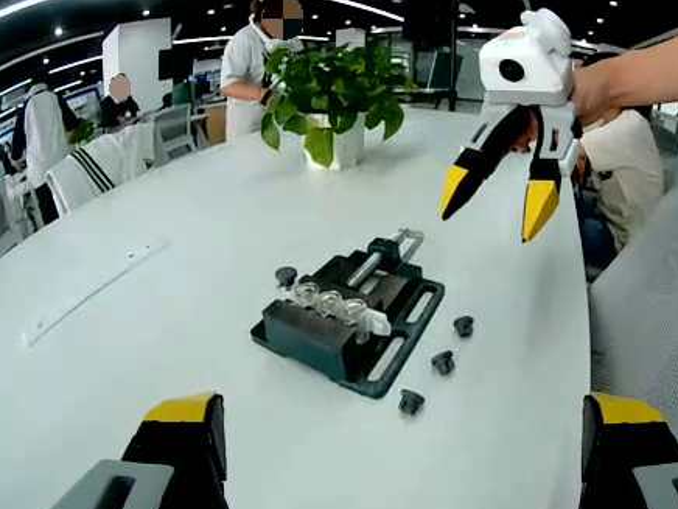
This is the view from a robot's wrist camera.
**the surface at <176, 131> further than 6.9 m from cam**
no

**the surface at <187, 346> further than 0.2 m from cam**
yes

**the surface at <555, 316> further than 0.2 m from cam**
yes

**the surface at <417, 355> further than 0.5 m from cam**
no

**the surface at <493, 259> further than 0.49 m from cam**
no

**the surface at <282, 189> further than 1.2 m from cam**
no

